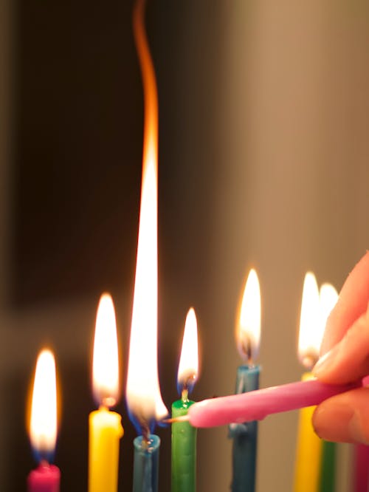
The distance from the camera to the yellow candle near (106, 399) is 33 cm.
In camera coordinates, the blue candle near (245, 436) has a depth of 36 cm.
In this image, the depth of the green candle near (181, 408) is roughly 33 cm.
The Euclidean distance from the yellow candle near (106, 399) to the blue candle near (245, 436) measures 6 cm.
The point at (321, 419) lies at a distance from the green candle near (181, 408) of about 5 cm.
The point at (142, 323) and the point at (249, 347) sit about 7 cm from each other.
